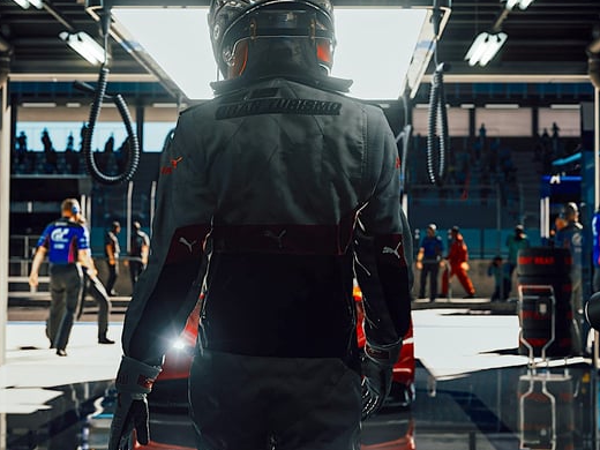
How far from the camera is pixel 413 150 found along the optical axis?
29.4 m

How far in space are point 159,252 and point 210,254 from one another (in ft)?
0.41

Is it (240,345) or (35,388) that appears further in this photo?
(35,388)

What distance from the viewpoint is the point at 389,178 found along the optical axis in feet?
7.63

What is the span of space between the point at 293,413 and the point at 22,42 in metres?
9.18

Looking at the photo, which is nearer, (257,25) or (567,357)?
(257,25)

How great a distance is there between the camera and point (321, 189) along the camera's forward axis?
219 cm

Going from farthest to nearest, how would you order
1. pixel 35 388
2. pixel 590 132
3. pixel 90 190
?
pixel 90 190 → pixel 590 132 → pixel 35 388

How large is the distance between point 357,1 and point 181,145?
3169 mm

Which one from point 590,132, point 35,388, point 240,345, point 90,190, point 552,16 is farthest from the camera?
point 90,190

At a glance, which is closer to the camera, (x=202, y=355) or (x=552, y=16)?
(x=202, y=355)

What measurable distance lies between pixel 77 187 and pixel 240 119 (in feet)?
73.4

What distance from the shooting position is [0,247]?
10075mm

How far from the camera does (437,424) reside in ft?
20.2

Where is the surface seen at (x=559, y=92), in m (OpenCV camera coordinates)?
(7.29, -3.72, 26.04)

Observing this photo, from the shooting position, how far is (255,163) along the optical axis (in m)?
2.18

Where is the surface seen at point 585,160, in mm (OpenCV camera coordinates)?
(3354, -753, 10896)

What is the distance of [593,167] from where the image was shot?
1063cm

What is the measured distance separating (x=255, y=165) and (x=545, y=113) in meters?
33.1

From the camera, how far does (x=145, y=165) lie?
34.7 metres

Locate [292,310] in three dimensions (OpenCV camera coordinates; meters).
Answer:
(-0.02, 0.19, 2.09)

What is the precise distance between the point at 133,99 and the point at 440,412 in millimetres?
19326

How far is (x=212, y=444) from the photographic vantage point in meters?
2.12
